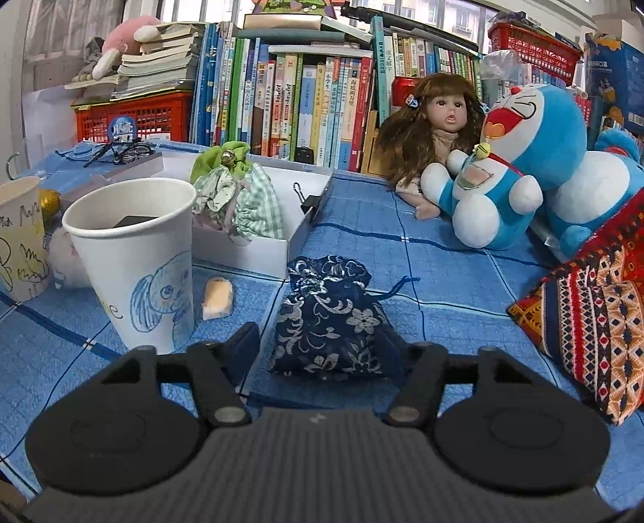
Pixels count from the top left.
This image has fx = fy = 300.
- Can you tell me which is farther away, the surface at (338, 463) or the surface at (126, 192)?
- the surface at (126, 192)
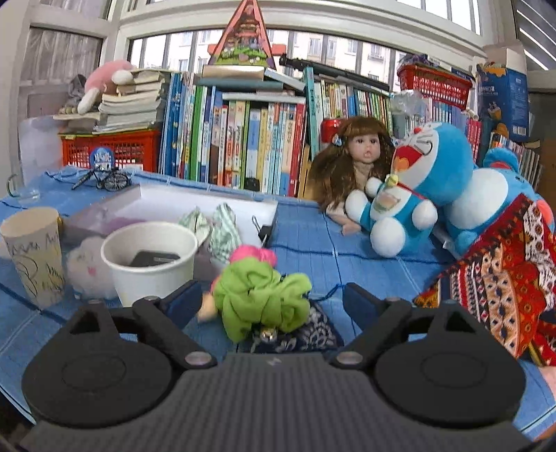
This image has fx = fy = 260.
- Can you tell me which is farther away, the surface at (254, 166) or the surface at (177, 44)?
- the surface at (177, 44)
